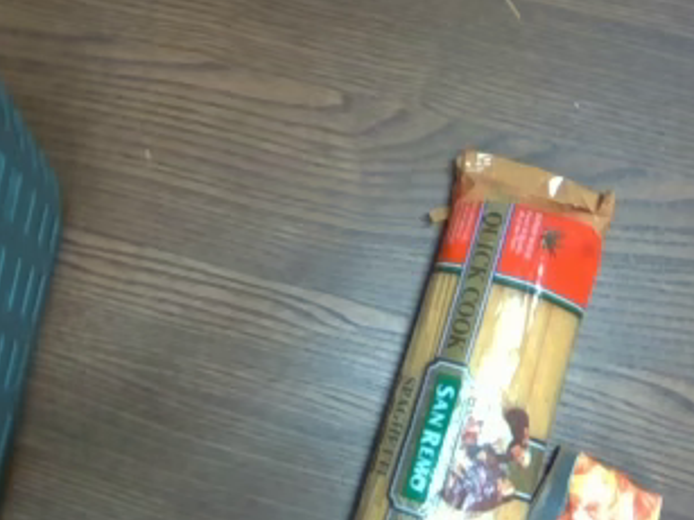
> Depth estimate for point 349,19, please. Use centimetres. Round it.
Approximately 46 cm.
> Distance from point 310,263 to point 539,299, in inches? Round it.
approx 5 in
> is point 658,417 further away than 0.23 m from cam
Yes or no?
Yes
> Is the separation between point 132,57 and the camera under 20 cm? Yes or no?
No
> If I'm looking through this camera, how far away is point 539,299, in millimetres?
Roughly 391 mm from the viewpoint.
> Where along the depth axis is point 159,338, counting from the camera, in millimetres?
I'd say 410 mm.
